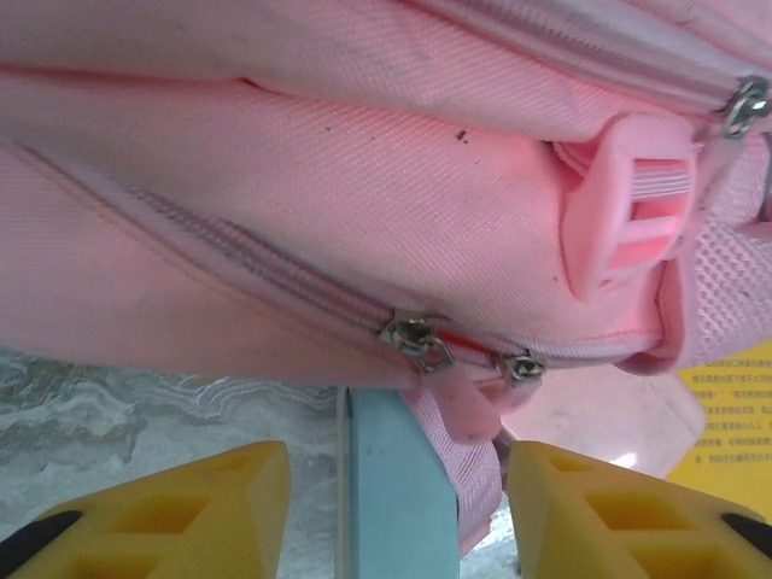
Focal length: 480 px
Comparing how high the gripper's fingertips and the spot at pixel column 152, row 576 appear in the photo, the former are higher.
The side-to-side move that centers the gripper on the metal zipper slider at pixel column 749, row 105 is 73 millimetres right.
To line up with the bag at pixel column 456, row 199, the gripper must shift right.
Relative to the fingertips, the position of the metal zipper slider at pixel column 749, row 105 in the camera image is higher.
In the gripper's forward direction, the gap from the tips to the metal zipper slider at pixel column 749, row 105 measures 38 millimetres.
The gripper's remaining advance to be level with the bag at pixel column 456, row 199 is 20 millimetres.
